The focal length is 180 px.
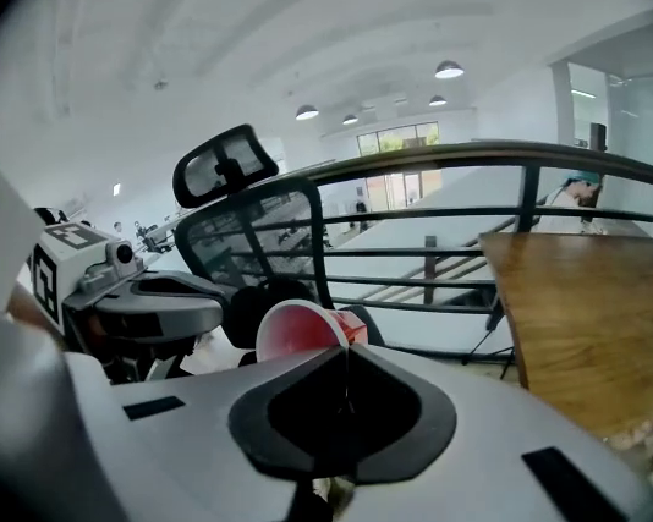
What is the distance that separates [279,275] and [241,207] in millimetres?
250

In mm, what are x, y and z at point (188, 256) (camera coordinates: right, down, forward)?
(-498, -15, 597)

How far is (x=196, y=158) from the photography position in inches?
19.11

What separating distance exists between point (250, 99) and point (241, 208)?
15.748ft

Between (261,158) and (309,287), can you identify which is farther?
(309,287)

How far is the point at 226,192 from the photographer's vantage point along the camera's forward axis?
1.821 ft

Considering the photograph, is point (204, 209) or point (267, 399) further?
point (204, 209)

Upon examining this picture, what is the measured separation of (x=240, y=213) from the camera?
21.68 inches

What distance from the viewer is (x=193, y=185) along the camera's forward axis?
52.3 centimetres

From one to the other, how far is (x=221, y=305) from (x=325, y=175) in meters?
0.662

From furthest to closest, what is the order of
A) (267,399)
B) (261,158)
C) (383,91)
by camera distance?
(383,91), (261,158), (267,399)

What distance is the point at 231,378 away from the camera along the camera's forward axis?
69mm

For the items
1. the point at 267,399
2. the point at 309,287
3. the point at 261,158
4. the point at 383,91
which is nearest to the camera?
the point at 267,399

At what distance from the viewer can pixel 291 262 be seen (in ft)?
1.961

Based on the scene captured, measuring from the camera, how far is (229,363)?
124.8cm

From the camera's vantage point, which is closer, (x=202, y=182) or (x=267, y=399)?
(x=267, y=399)

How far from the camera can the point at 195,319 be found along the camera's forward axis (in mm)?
133

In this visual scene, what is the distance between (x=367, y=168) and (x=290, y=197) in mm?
308

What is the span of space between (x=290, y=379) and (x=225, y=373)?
3.0cm

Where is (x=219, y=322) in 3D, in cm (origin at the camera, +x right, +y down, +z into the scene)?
(-9.2, 5.2, 14.5)

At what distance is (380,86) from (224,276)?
5.574 meters

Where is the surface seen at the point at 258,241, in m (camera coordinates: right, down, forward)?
(-0.218, -0.062, 0.579)

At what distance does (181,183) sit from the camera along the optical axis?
1.664 ft
